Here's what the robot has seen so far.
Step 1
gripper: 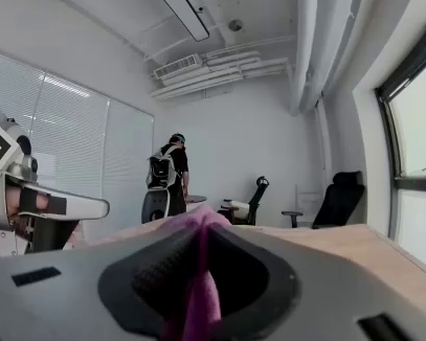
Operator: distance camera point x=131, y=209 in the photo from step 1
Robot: 2.66 meters
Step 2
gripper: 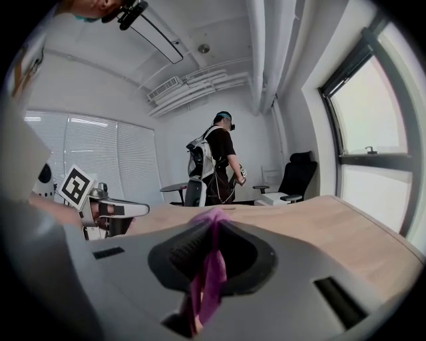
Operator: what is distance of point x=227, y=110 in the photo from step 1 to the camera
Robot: 2.77 meters
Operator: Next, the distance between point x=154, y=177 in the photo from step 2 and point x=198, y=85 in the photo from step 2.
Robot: 2.48 meters
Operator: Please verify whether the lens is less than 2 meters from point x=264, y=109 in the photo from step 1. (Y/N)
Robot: N
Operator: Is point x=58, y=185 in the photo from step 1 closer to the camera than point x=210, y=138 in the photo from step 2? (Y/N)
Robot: N
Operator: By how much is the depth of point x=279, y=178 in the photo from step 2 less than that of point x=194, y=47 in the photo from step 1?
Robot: 0.49 meters
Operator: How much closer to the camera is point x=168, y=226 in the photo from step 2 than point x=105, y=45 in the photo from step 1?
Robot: 1.35 meters
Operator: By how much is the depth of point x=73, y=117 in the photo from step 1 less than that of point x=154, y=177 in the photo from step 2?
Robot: 0.82 meters
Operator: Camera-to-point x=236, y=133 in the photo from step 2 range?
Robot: 2.10 meters
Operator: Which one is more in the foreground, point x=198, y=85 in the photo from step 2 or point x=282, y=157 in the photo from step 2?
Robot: point x=282, y=157 in the photo from step 2
